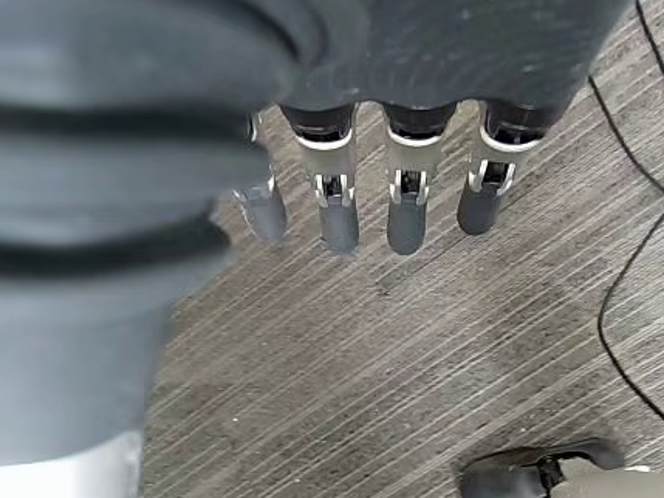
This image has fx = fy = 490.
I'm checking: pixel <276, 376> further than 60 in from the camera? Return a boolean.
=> False
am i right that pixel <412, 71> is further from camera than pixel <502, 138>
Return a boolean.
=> False
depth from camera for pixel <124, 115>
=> About 1.9 in
